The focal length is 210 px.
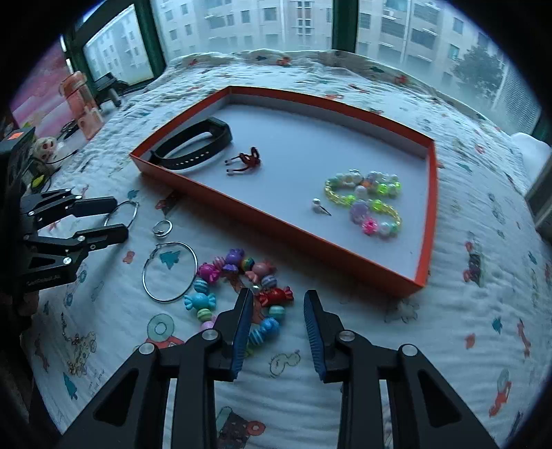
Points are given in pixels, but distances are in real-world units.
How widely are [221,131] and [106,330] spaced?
0.224m

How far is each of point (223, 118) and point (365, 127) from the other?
18.9cm

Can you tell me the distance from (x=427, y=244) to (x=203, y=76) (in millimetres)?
555

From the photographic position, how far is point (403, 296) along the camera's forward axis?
11.7 cm

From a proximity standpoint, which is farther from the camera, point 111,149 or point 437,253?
point 111,149

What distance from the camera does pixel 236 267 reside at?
14.1cm

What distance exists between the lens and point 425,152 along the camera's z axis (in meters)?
0.189

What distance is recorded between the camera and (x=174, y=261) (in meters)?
0.149

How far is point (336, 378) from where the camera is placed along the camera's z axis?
6.3cm

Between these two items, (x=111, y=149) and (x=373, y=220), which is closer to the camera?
(x=373, y=220)

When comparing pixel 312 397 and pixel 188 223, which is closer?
pixel 312 397

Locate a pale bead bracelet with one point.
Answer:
(366, 202)

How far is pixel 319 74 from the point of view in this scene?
0.324 metres

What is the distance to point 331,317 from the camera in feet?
0.294

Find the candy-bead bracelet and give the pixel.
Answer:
(238, 287)

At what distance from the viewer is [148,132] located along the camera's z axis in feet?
0.892

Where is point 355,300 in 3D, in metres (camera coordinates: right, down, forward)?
(0.051, 0.040, 0.128)

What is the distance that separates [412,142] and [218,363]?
0.887 ft

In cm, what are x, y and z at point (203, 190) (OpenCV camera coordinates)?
(-5.5, -3.6, 15.0)
